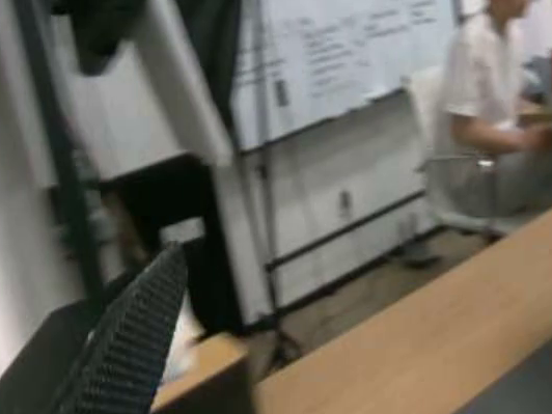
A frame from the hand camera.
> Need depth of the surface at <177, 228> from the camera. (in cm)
~261.8 cm
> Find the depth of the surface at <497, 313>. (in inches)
~25.2 in
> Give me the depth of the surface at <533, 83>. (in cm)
~198.2 cm
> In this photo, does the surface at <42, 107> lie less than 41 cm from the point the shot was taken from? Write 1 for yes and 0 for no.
0
